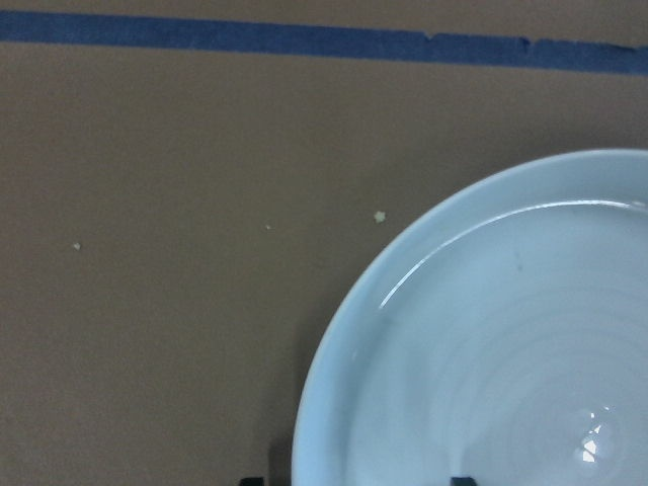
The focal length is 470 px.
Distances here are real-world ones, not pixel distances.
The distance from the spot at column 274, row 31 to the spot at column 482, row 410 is 136 millimeters.
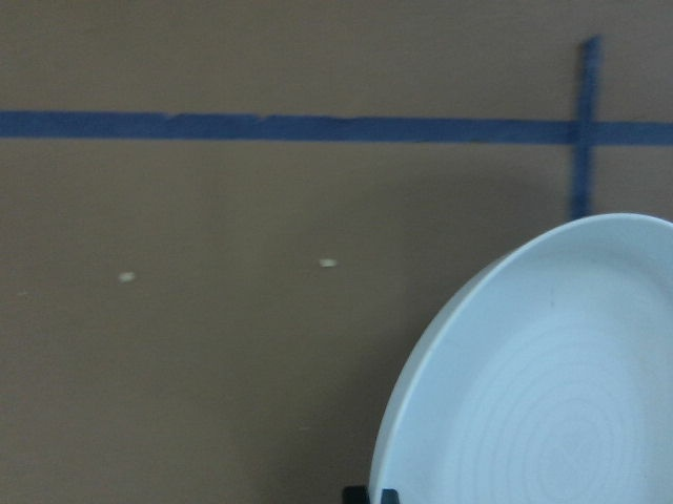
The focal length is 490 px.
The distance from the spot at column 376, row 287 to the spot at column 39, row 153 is 134 millimeters.
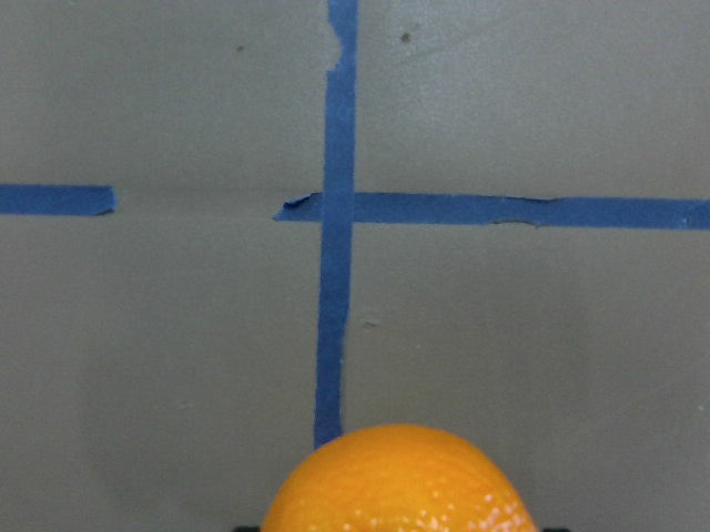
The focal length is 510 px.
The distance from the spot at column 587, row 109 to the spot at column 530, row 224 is 43 millimeters.
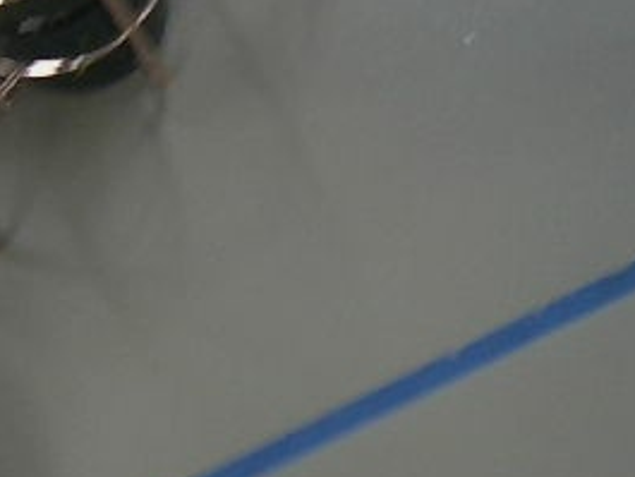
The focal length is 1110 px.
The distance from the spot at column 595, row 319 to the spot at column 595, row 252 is 23 millimeters.
